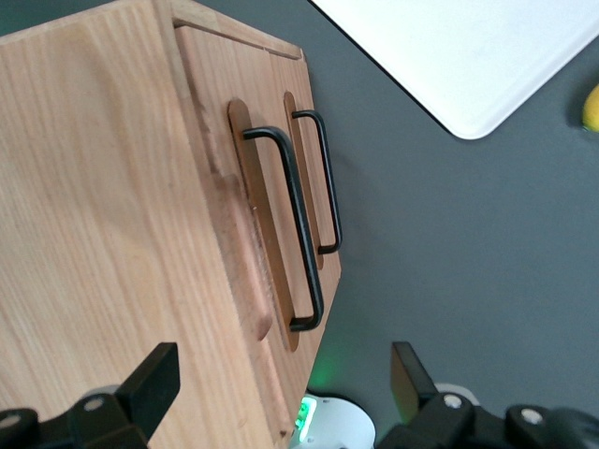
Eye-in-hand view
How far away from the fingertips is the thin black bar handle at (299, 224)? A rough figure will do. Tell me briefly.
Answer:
12 cm in a straight line.
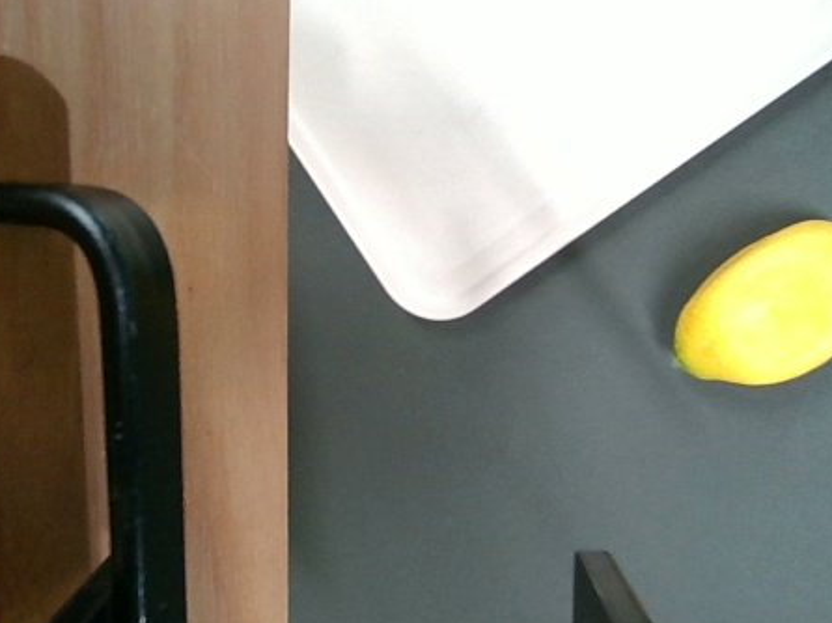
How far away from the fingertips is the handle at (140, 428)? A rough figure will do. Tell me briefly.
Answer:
6 cm in a straight line.
